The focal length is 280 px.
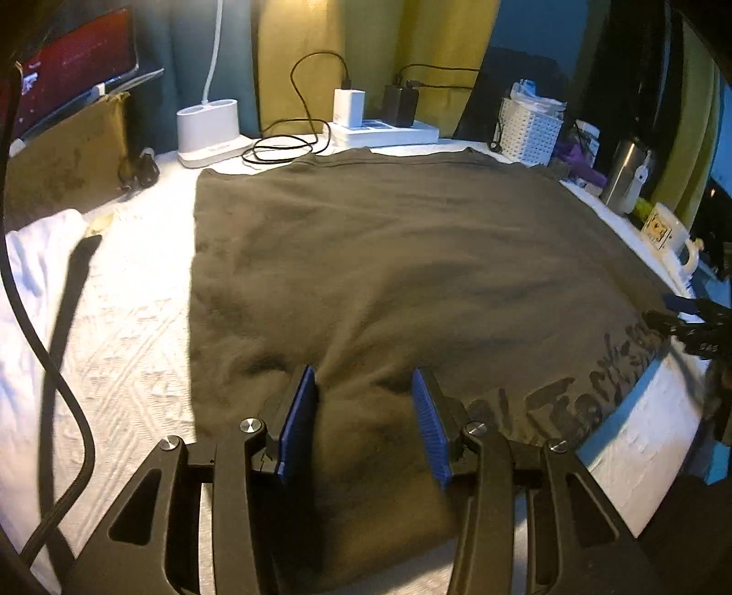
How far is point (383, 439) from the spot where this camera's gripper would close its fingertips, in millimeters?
34

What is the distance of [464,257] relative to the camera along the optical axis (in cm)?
20.0

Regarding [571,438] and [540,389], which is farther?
[540,389]

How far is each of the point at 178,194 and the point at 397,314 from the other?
0.258m

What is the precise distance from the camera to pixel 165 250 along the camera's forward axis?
0.580ft

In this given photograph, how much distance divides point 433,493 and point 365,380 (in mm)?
59

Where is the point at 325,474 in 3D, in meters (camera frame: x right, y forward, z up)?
(-0.015, 0.093, -0.066)

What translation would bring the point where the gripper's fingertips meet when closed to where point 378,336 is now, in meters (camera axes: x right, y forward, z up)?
(0.007, 0.011, 0.018)

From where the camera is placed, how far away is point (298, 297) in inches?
5.82

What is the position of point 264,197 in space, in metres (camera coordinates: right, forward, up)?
(-0.076, 0.194, 0.080)

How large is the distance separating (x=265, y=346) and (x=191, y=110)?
37.7 cm

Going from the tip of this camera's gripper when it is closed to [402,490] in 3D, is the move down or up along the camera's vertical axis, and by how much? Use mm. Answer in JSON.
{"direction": "down", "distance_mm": 39}

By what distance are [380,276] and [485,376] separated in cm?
8.3

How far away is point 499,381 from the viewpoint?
0.136 m

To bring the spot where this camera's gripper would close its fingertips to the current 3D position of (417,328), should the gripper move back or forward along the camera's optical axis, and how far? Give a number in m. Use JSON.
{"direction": "forward", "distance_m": 0.020}

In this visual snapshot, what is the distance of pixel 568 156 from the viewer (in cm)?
40.5

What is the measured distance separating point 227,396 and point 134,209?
0.822ft

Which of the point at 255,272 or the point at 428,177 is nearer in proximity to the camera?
the point at 255,272

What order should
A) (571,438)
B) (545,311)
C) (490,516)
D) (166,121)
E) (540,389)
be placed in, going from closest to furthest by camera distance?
(490,516) < (571,438) < (540,389) < (545,311) < (166,121)

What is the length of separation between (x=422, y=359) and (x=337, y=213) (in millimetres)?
123

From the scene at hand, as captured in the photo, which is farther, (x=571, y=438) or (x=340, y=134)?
(x=340, y=134)

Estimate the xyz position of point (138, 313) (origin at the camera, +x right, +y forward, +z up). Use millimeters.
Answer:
(-144, 137, -7)

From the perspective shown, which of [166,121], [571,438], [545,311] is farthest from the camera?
[166,121]

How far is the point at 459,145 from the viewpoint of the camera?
0.439m

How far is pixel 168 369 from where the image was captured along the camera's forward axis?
11.9cm

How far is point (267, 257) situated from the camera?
163 millimetres

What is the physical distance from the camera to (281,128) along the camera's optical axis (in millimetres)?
373
